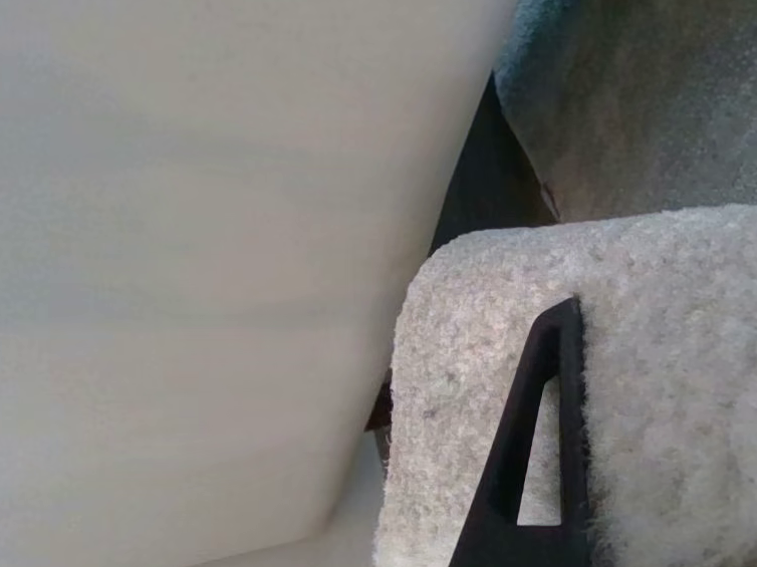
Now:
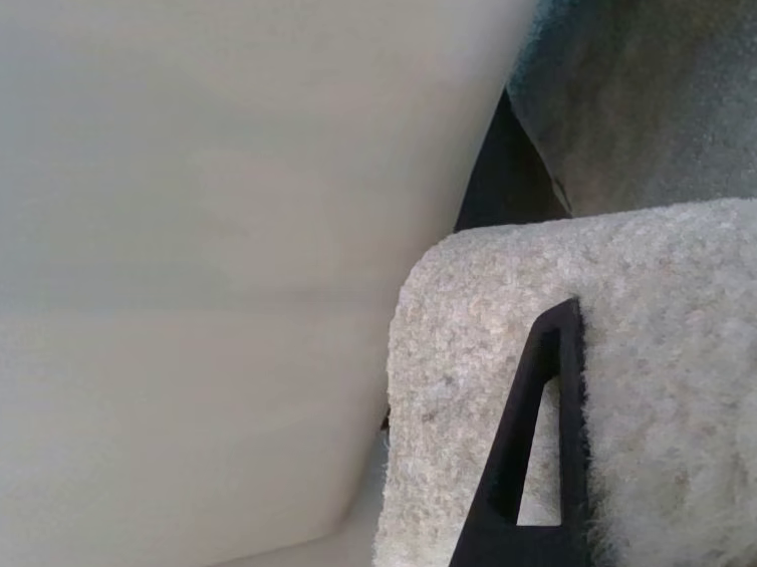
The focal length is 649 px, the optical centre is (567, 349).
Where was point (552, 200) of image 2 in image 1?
[541, 206]
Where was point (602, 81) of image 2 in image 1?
[592, 88]
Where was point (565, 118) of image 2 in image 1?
[555, 124]
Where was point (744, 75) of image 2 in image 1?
[734, 89]
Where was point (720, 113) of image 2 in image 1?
[709, 127]
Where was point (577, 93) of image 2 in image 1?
[567, 99]
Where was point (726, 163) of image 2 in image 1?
[715, 178]
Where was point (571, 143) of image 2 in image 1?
[561, 148]
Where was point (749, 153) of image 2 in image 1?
[738, 169]
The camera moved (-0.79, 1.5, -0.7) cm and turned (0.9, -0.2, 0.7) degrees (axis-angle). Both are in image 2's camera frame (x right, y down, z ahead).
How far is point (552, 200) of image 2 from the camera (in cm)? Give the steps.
Match in image 1: (541, 206)
Lens distortion: small
Without the rotation = (541, 206) rotated by (-0.9, 0.2, -0.7) degrees = (542, 217)
Parallax in y = 217 − 200 = 17 px
Pixels from centre = 217 − 349 = -132 px
Depth = (focal length × move down − pixels from centre × move ahead) ÷ parallax = (649 × 1.5 − (-132) × (-0.7)) ÷ 17 = (973.5 − 92.4) ÷ 17 = 881.1 ÷ 17 = 51.8 cm
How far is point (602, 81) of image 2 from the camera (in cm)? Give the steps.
Match in image 1: (592, 88)
Lens distortion: small
Without the rotation = (592, 88) rotated by (-0.9, 0.2, -0.7) degrees = (591, 99)
Parallax in y = 99 − 81 = 18 px
Pixels from centre = 99 − 349 = -250 px
Depth = (focal length × move down − pixels from centre × move ahead) ÷ parallax = (649 × 1.5 − (-250) × (-0.7)) ÷ 18 = (973.5 − 175) ÷ 18 = 798.5 ÷ 18 = 44.4 cm
